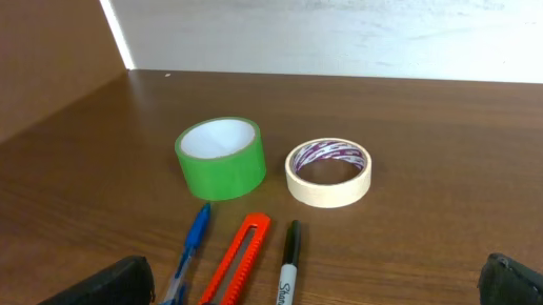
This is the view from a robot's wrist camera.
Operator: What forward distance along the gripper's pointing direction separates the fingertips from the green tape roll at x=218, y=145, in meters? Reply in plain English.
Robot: In the pointing direction, the distance still to close between the jaws and the green tape roll at x=218, y=145 is 0.284 m.
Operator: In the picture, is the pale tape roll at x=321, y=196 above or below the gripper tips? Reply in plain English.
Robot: The pale tape roll at x=321, y=196 appears above the gripper tips in the picture.
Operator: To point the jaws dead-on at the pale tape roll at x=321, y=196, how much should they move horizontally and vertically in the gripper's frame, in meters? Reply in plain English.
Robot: To center the pale tape roll at x=321, y=196 on the tool axis, the gripper moves 0.003 m right and 0.112 m down.
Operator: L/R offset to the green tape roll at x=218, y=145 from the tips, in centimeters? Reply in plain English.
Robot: The lateral move that lines the hand up with the green tape roll at x=218, y=145 is 11.6 cm left.
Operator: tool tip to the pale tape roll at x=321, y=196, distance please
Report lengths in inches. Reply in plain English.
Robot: From the fingertips, the distance to the pale tape roll at x=321, y=196 comes to 9.2 in.
